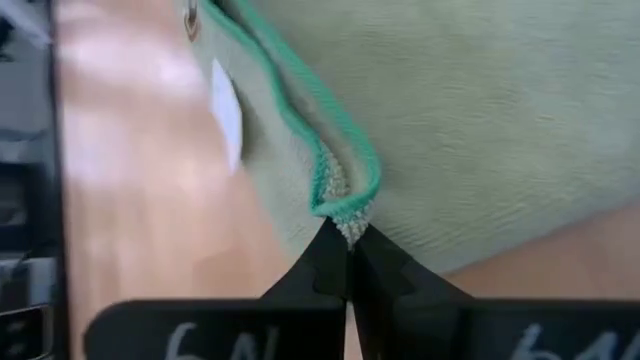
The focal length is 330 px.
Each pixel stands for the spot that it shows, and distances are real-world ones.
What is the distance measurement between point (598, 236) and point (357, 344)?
91 millimetres

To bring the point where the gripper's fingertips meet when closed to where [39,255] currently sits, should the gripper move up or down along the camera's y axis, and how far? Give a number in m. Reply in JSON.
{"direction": "down", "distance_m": 0.053}

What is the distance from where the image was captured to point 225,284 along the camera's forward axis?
17.8 centimetres

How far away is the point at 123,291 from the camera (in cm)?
24.1

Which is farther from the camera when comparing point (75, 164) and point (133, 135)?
point (75, 164)

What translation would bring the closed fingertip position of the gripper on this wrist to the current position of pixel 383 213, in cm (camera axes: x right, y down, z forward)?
(1.0, -0.8, 0.1)

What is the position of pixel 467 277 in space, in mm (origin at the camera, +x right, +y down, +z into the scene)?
(50, 33, 111)

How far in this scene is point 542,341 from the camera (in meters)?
0.038

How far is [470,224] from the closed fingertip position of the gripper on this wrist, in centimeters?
3.8

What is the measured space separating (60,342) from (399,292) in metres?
0.349

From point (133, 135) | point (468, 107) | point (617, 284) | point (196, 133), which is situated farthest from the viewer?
point (133, 135)

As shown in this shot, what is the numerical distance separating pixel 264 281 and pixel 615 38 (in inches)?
6.35

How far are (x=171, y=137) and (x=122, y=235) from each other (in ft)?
0.303

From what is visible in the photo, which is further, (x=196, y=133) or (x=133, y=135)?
(x=133, y=135)

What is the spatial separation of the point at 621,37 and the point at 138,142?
0.890ft

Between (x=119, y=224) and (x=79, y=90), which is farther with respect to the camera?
(x=79, y=90)

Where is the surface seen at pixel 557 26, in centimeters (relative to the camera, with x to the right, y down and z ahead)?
(7.5, -4.9, 10.2)

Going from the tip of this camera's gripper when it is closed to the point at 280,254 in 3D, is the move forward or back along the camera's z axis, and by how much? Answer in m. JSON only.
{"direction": "forward", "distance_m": 0.048}

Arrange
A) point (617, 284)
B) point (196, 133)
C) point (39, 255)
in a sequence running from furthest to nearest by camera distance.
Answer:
point (39, 255), point (196, 133), point (617, 284)

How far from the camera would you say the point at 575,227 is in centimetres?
9.6

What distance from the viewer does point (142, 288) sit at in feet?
0.744

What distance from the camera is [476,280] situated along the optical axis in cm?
10.9

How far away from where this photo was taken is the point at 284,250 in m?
0.155

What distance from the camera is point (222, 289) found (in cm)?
18.0

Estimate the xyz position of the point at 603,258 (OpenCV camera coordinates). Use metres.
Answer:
(0.080, 0.022, 0.091)

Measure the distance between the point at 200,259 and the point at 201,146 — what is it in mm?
68

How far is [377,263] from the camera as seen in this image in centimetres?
7.4
